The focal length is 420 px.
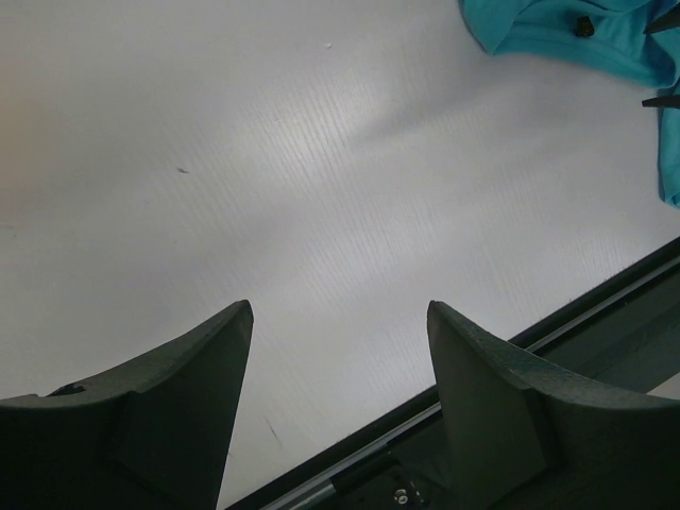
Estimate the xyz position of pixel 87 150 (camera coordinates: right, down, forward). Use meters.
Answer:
(-0.165, -0.072, 0.267)

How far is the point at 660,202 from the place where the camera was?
0.415m

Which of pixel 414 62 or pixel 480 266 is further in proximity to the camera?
pixel 480 266

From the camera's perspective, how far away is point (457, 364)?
112 mm

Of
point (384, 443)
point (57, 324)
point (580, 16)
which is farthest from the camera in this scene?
point (384, 443)

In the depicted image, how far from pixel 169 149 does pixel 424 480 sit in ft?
1.256

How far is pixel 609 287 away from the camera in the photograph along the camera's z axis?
427 millimetres

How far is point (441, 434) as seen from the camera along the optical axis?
1.339 feet

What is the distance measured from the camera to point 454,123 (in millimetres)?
331

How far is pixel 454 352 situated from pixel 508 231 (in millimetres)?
286

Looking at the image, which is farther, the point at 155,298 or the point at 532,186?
the point at 532,186

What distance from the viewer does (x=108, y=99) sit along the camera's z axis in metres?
0.263

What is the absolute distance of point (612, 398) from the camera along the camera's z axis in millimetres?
64

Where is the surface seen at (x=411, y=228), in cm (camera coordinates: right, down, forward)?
(5.7, -2.7, 34.4)

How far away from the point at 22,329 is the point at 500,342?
1.039 feet

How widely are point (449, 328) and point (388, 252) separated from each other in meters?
0.225

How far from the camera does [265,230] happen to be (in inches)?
12.26
